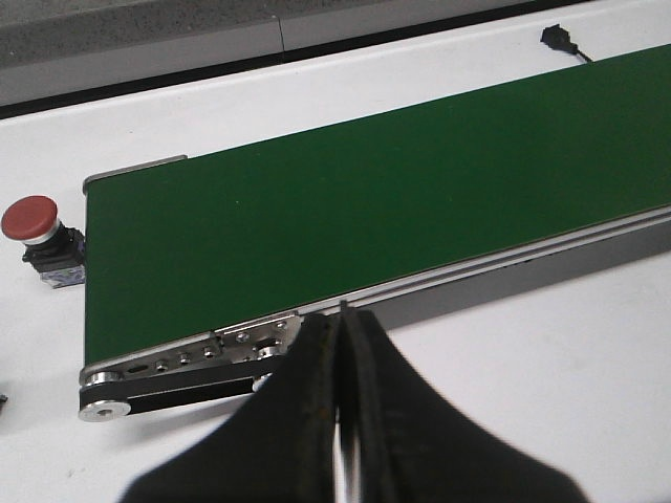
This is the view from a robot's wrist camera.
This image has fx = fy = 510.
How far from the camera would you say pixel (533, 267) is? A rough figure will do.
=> 0.39m
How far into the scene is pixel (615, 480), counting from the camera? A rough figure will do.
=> 0.31m
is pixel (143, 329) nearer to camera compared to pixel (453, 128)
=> yes
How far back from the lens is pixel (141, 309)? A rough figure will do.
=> 0.32m
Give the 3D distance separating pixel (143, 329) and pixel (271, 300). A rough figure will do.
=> 0.08m
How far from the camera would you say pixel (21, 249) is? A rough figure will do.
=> 0.44m
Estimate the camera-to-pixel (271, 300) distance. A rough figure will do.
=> 0.32m
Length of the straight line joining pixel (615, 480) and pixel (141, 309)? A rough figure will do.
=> 0.31m
